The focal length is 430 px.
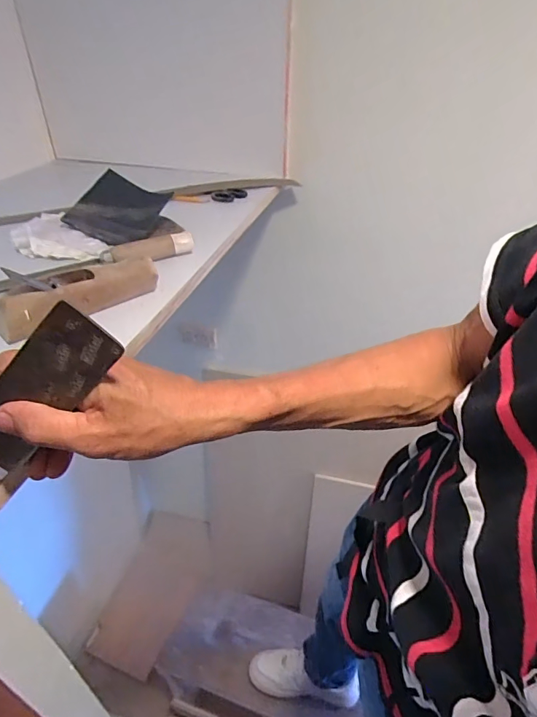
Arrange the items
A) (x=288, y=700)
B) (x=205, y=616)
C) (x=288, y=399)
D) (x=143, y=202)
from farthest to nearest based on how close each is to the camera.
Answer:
(x=205, y=616) → (x=288, y=700) → (x=143, y=202) → (x=288, y=399)

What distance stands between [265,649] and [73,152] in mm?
1366

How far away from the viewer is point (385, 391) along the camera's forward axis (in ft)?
1.088

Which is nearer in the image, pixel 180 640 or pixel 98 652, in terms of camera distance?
pixel 180 640

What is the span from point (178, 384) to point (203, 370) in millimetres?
1033

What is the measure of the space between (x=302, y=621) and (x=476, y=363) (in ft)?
3.875

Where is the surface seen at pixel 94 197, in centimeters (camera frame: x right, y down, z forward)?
(-26.0, -24.1, 64.1)

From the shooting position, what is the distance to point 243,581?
1.675 meters

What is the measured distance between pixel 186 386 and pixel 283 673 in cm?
112.1

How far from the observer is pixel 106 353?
228 mm

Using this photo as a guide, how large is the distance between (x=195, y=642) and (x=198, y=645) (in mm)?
11

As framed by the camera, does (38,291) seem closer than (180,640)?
Yes

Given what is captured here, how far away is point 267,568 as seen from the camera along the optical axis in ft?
5.512

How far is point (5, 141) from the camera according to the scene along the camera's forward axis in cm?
93.7

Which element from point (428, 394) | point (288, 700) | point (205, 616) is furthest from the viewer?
point (205, 616)

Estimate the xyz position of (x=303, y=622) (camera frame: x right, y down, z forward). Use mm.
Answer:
(101, 760, 1235)

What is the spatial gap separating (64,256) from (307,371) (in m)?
0.420

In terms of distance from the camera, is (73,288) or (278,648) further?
(278,648)

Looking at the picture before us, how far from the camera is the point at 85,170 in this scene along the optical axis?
1025 millimetres

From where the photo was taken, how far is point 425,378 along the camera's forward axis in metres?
0.344

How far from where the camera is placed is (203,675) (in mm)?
1165

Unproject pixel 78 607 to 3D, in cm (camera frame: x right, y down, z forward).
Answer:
(-68.9, 90.3, 155.9)

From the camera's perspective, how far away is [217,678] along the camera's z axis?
116.6cm
